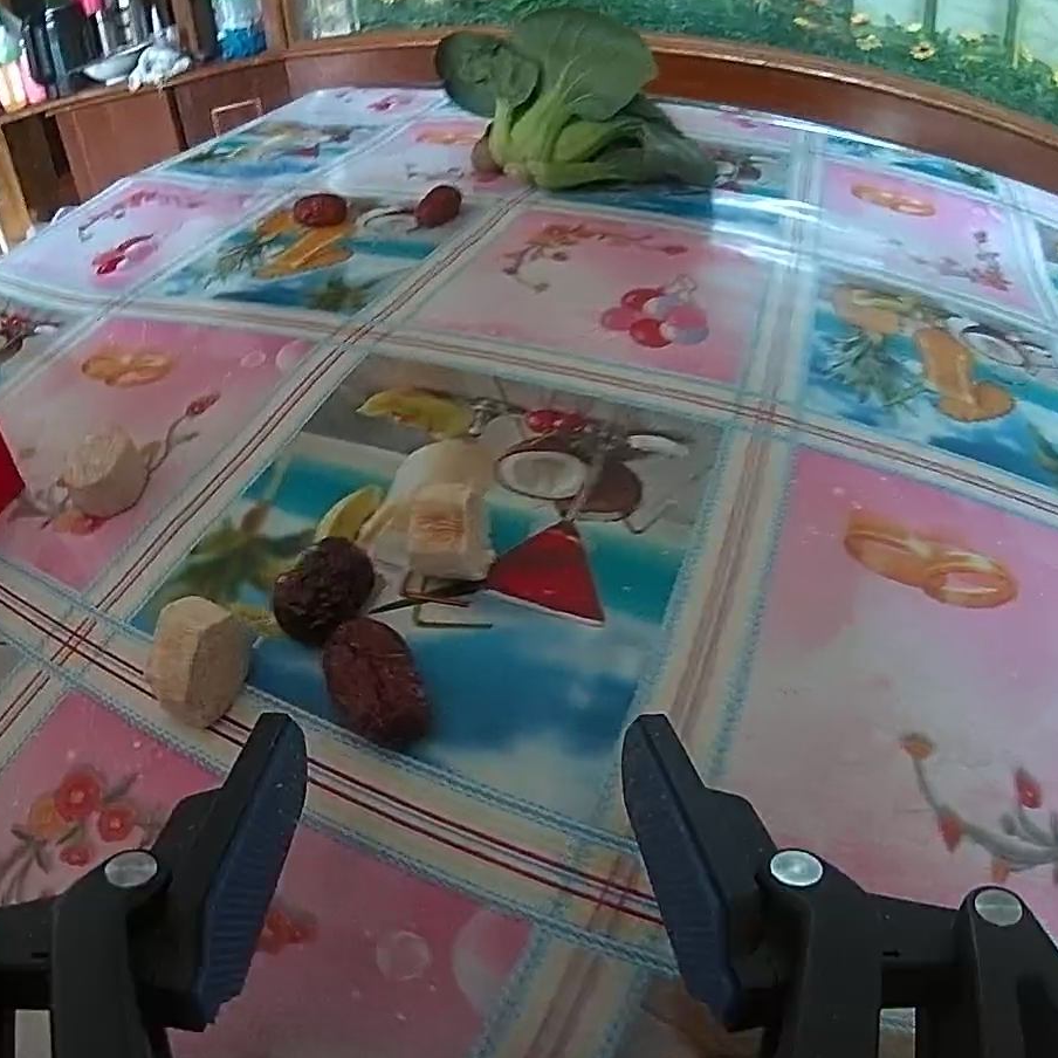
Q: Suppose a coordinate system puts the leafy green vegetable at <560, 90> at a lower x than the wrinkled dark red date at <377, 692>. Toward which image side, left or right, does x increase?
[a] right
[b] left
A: b
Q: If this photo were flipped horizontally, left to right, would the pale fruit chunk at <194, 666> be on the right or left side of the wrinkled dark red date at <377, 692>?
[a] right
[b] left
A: a
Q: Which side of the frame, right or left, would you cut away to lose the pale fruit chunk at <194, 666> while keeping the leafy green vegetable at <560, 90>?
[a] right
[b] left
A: b
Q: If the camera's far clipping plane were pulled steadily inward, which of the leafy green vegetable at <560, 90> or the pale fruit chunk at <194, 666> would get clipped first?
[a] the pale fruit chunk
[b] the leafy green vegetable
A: b
